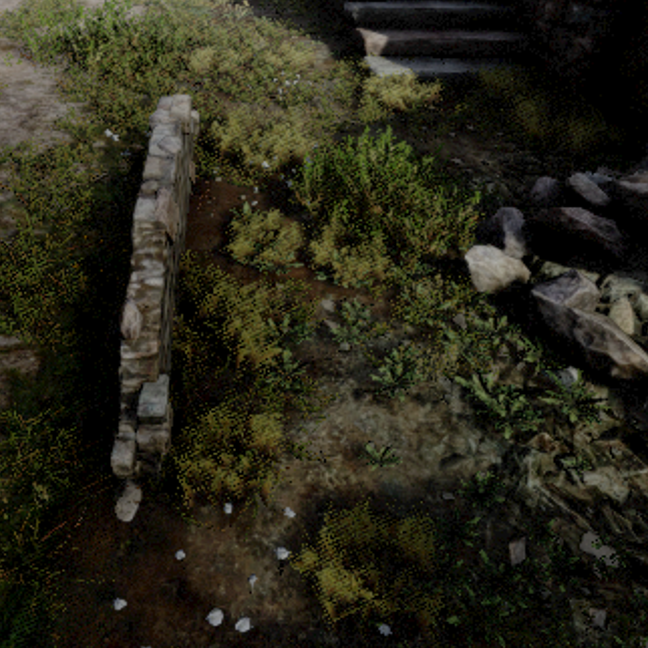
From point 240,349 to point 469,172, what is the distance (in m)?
3.30

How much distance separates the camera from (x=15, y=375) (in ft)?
11.9

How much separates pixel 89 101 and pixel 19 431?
4.54m

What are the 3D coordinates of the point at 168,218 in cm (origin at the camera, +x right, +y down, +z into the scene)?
(-89, -61, 353)

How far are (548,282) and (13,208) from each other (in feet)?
13.1

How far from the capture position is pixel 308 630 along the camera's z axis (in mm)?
3028

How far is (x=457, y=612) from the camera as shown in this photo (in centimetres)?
317

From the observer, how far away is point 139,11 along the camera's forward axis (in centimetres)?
921

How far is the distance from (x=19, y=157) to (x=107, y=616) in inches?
158

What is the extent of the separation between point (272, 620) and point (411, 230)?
285 cm

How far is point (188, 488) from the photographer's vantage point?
10.9 ft

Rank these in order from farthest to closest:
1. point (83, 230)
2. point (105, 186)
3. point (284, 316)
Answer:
point (105, 186)
point (83, 230)
point (284, 316)

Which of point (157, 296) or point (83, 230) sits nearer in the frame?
point (157, 296)

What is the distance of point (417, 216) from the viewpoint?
497 centimetres

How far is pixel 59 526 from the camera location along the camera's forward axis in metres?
2.96

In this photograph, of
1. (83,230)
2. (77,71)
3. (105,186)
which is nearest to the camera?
(83,230)

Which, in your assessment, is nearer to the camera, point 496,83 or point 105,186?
point 105,186

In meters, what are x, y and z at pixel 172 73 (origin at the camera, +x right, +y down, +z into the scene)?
(-1.88, -3.13, 7.47)

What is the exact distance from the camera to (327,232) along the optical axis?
196 inches

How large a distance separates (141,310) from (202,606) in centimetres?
138

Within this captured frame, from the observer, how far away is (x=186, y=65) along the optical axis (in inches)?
306

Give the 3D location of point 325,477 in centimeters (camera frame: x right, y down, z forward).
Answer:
(-2, 77, 357)
